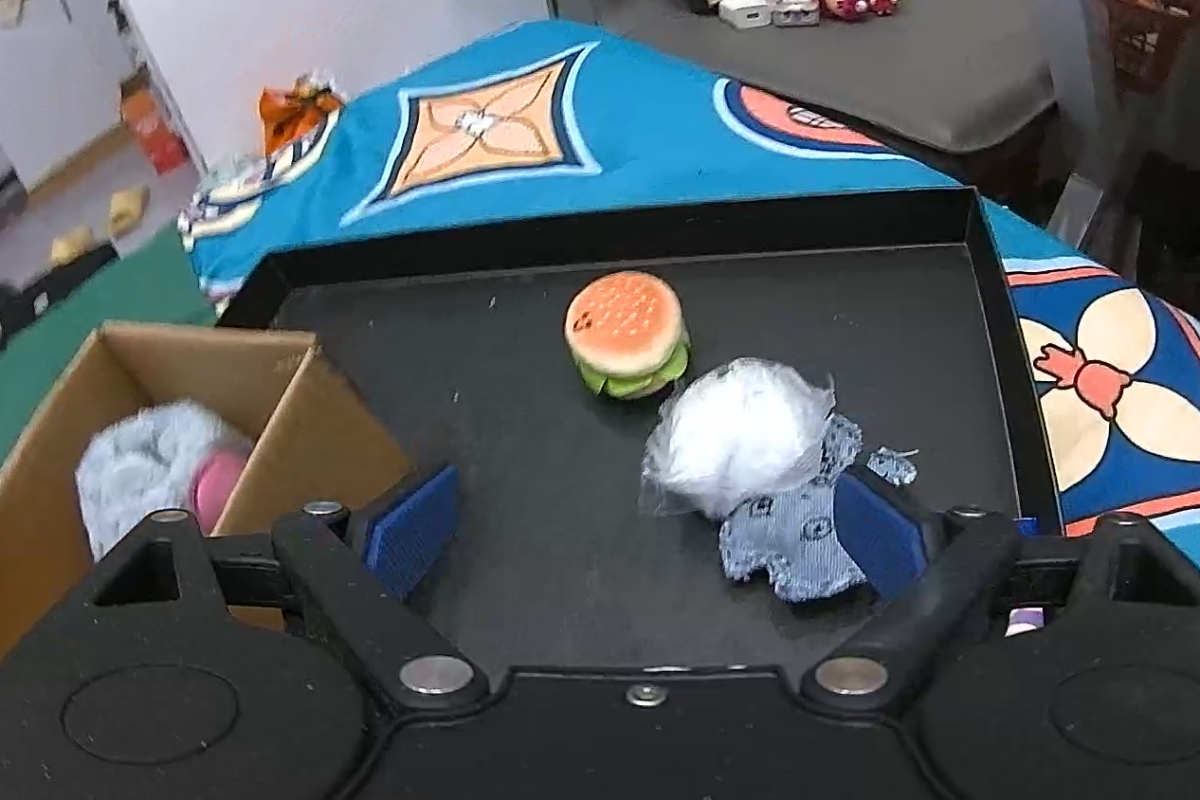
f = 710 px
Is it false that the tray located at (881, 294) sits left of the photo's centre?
yes

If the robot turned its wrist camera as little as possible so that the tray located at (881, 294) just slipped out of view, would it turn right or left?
left

